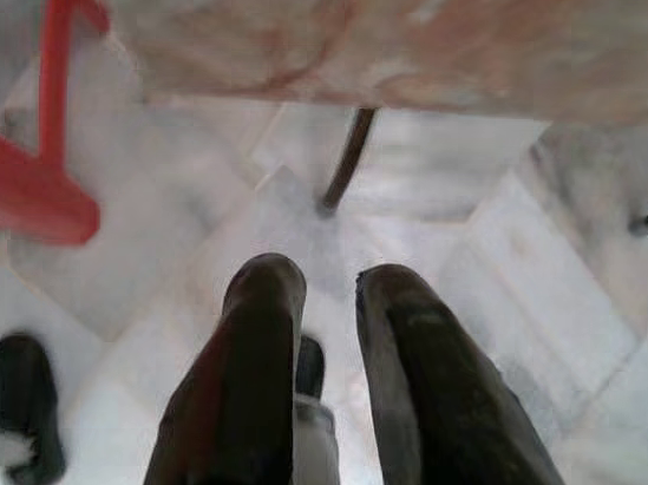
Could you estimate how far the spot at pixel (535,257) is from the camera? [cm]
Maybe 67.8 cm.
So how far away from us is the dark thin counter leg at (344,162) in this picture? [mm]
It's about 546 mm away.
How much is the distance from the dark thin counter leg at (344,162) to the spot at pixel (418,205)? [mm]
Just about 160 mm.
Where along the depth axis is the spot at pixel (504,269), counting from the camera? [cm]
Approximately 67.0 cm.
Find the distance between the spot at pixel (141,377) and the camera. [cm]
The depth is 58.9 cm.
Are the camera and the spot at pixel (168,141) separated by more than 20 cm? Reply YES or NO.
YES
